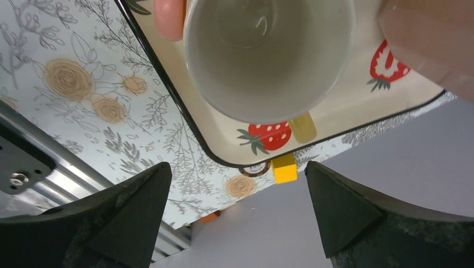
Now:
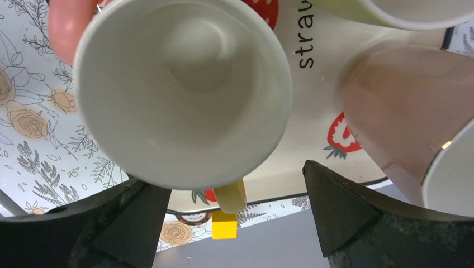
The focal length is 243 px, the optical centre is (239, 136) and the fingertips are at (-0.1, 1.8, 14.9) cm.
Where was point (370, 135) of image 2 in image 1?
[421, 52]
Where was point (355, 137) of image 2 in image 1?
[400, 62]
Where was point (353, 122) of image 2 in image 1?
[400, 45]
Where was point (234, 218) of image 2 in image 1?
[293, 162]
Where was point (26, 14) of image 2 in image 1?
[93, 14]
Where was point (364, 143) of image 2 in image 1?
[414, 63]
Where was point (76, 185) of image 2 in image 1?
[153, 158]
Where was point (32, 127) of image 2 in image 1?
[112, 113]
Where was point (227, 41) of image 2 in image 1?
out of view
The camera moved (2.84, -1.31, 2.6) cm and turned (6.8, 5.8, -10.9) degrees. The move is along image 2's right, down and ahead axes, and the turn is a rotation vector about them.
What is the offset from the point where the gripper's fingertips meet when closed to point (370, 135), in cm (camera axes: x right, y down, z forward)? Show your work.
Match in image 1: (421, 52)
Lens distortion: small, but the point shifts too little to triangulate reliably
Depth by eye: about 14.6 cm
Right of the camera = (x - centre x) * depth / focal length = (370 - 239) * 14.6 / 243 = 7.9 cm
Down from the camera = (y - centre y) * depth / focal length = (135 - 136) * 14.6 / 243 = -0.1 cm
Offset = (right, down, depth) - fingertips = (7.9, -0.1, 14.6) - (-0.1, 1.8, 14.9) = (8.0, -1.9, -0.3) cm
Would closing now pinch that exact spot? no
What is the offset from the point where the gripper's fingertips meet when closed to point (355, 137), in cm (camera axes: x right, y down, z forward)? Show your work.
Match in image 1: (400, 62)
Lens distortion: too large to triangulate
Depth by eye: about 17.3 cm
Right of the camera: about 8.4 cm
Down from the camera: about 0.0 cm
Offset = (right, down, depth) - fingertips = (8.4, 0.0, 17.3) - (-0.1, 1.8, 14.9) = (8.5, -1.8, 2.4) cm
Would closing now pinch that exact spot? no
